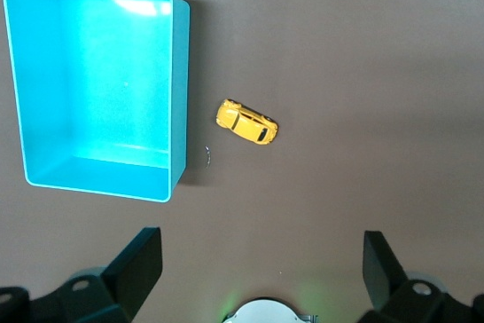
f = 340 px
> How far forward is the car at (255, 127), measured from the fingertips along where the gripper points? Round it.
It's 41 cm.
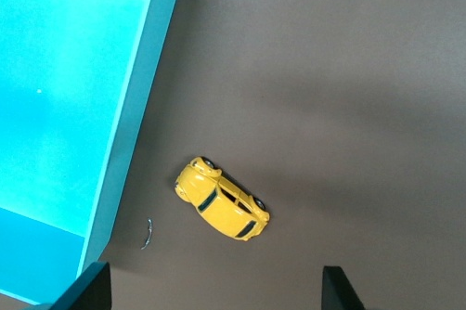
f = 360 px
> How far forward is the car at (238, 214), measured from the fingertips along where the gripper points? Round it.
It's 21 cm.
